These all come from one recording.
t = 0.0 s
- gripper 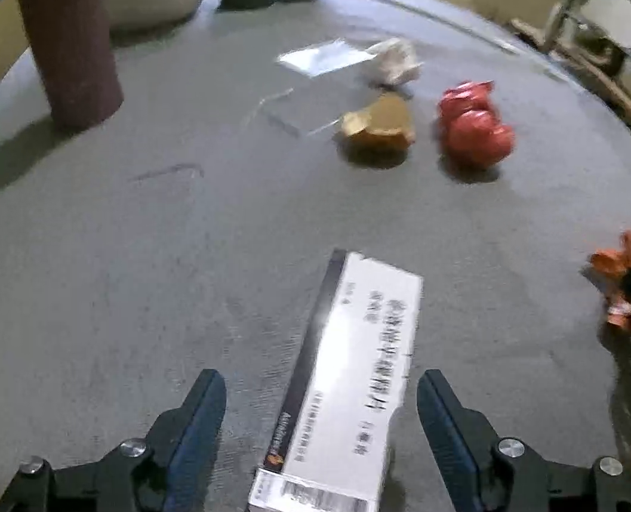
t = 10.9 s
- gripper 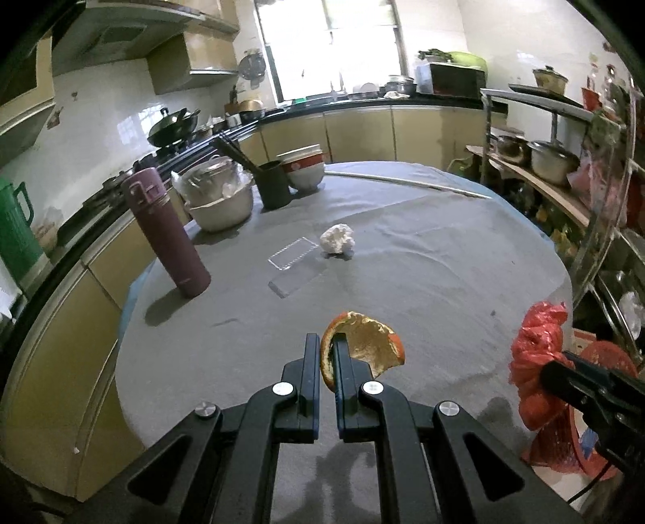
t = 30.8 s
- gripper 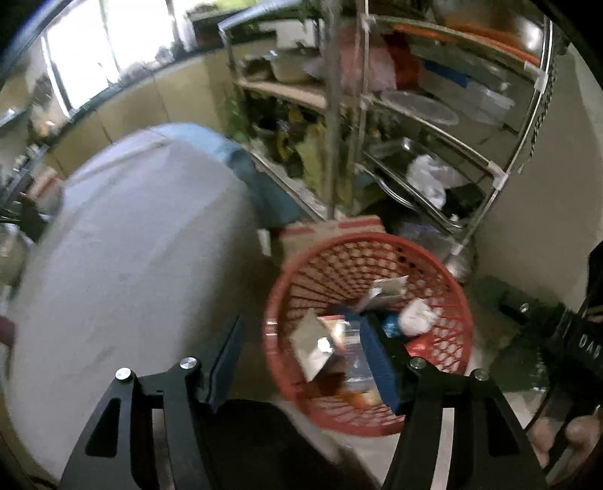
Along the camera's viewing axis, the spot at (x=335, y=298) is 35.8cm out.
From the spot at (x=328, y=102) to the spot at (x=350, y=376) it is 51.7cm.
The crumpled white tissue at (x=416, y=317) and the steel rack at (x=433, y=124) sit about 33.0cm from each other.
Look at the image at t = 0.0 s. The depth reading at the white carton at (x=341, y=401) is 14.0cm.
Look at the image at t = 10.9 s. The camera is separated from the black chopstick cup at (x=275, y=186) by 54.3cm.
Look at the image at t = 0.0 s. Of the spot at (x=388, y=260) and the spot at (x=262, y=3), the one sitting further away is the spot at (x=262, y=3).
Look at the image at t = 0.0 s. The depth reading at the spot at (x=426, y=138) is 25.9cm.
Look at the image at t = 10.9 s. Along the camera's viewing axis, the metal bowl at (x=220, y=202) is 47.3cm out.
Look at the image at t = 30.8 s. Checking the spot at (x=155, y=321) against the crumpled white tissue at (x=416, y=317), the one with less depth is the spot at (x=155, y=321).
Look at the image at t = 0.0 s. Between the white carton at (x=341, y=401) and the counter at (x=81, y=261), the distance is 14.9cm.
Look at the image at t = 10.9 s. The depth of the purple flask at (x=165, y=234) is 31.0cm.
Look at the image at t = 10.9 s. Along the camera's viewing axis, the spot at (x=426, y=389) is 21.0cm out.
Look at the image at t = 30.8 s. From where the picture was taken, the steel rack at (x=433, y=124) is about 31.3cm away.
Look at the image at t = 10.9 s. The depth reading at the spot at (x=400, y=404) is 7.0cm.
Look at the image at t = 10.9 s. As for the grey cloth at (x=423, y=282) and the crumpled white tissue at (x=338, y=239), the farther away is the crumpled white tissue.
